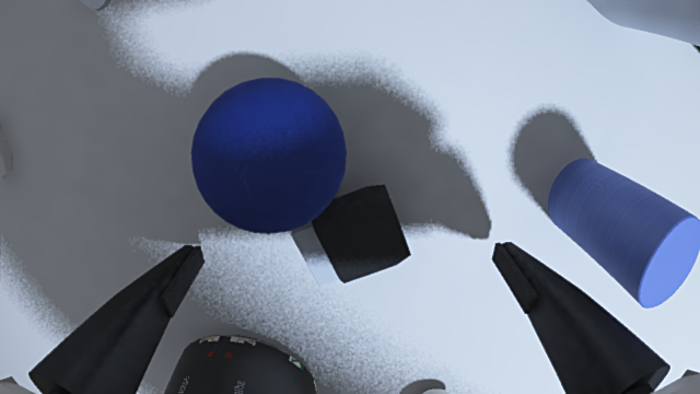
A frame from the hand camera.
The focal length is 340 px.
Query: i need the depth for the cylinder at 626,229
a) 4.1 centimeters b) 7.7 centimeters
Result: b
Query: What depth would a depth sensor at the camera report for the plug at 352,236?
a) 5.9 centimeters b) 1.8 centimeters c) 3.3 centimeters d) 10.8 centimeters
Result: d
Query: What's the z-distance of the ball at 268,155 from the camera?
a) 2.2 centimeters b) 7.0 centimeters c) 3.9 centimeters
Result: b
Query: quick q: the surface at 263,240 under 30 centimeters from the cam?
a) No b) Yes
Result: b
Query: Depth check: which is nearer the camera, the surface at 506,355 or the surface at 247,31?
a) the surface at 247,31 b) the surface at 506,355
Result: a
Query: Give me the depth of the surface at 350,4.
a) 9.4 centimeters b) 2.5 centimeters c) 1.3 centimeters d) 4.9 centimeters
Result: a
